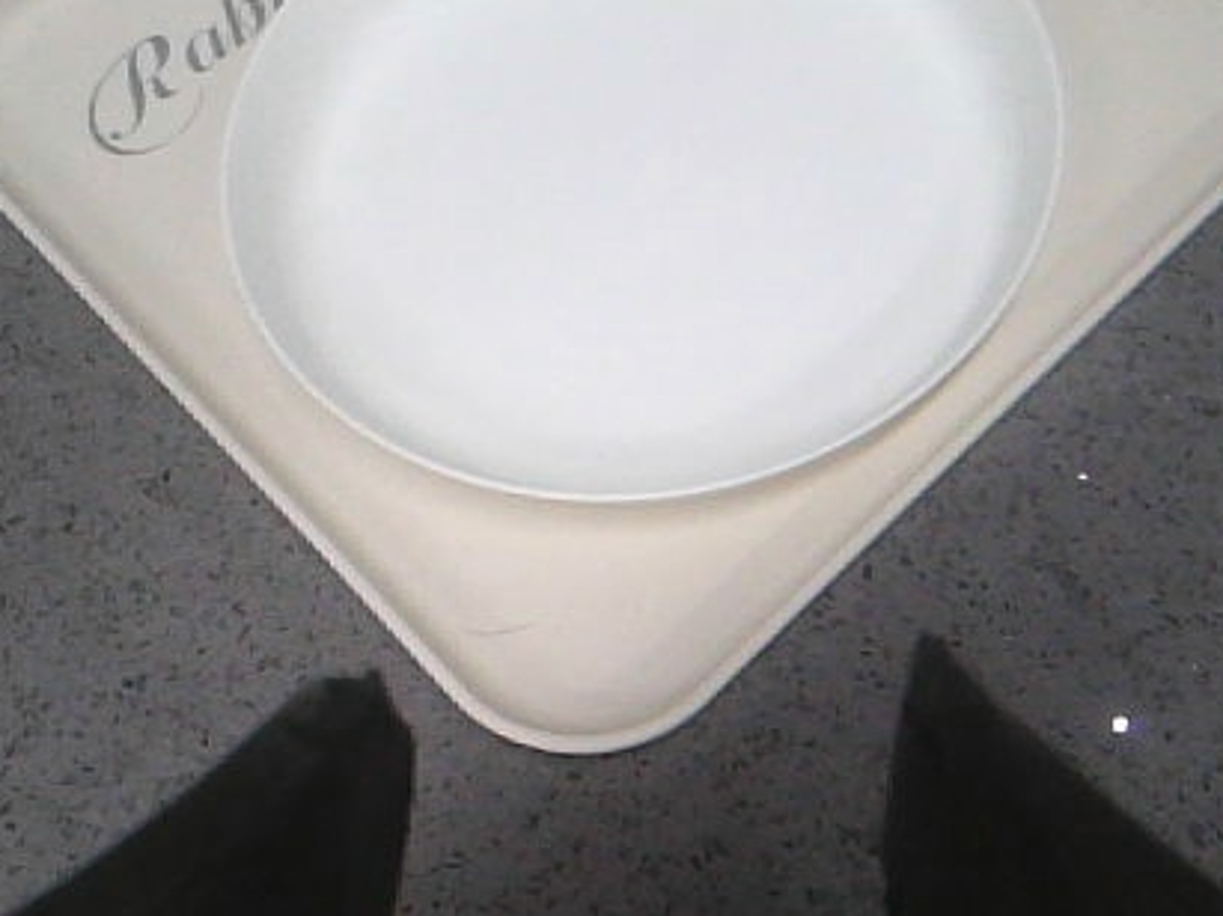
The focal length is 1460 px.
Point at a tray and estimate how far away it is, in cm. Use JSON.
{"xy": [581, 626], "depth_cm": 29.1}
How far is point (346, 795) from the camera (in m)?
0.106
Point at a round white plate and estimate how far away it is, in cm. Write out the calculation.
Location: (641, 159)
Opposite edges: (227, 159), (1057, 159)
Apparent size = 1057 - 227 = 830 px
Actual size ≈ 18.4 cm
Depth = focal length * actual size / apparent size = 1460 * 18.4 / 830 = 32.4 cm
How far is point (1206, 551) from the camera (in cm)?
28.5
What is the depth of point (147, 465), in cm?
32.0
